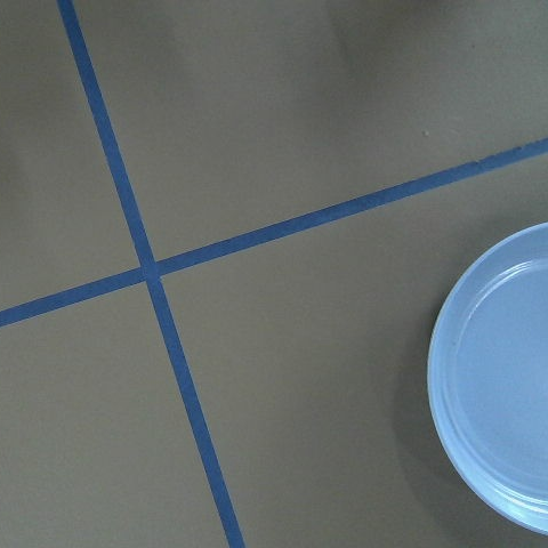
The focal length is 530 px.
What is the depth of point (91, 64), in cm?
36.0
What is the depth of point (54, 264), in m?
0.355
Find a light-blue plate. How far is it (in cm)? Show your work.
Position in the image: (522, 377)
Opposite edges: (506, 238), (506, 517)
Apparent span = 517 - 238 = 279 px
Actual span ~ 18.4 cm
Distance = focal length * actual span / apparent span = 530 * 18.4 / 279 = 35.0 cm
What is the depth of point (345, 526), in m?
0.354
